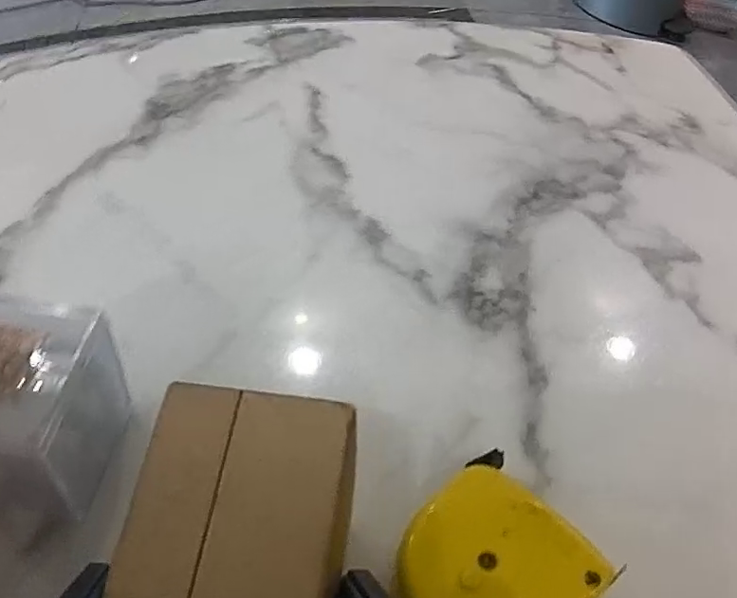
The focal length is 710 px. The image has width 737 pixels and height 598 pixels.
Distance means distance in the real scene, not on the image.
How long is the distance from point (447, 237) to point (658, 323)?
9.0cm

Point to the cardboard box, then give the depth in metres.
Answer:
(242, 530), 0.121 metres

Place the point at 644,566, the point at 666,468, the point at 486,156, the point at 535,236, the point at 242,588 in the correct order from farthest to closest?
1. the point at 486,156
2. the point at 535,236
3. the point at 666,468
4. the point at 644,566
5. the point at 242,588

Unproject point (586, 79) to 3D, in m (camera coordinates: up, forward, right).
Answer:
(0.130, 0.391, 0.130)

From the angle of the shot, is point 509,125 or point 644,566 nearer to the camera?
point 644,566

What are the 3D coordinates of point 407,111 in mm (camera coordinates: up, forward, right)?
(94, 348, 22)

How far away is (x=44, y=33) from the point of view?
1.295 meters

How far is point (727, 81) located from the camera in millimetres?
1342

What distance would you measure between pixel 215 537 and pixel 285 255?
0.163 meters

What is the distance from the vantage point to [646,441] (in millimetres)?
225

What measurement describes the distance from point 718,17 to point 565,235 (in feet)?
5.143

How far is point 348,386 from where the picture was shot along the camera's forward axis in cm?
23.1

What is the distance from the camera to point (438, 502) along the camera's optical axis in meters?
0.183

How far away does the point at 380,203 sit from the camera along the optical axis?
0.970ft

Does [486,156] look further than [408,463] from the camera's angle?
Yes

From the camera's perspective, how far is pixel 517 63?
15.54 inches

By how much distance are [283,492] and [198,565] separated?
21 mm

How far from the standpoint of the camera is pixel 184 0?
1386 mm
